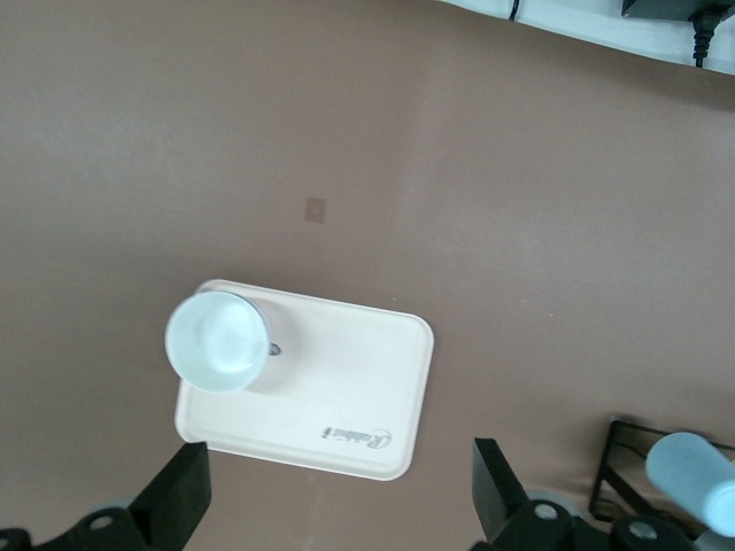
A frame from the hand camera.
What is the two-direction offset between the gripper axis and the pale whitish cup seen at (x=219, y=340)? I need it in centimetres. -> 17.8 left / 4.6 down
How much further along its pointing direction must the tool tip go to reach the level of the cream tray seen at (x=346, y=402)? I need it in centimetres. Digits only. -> 39.6
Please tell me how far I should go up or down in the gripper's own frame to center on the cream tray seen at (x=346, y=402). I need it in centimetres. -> 12.9 down
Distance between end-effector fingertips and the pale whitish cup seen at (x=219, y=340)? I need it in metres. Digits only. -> 0.426
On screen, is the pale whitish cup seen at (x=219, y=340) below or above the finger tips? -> above
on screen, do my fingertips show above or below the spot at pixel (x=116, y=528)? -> above
